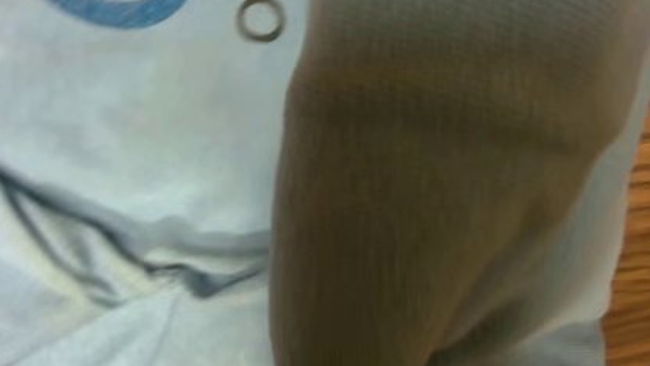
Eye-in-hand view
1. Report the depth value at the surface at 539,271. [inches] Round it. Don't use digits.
five inches
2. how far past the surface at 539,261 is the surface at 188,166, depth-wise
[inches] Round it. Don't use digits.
one inch
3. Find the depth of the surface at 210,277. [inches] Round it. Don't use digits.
six inches
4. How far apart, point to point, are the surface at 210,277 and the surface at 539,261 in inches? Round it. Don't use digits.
three inches
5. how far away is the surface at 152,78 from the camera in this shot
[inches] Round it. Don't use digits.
six inches
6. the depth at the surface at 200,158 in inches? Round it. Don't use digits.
six inches
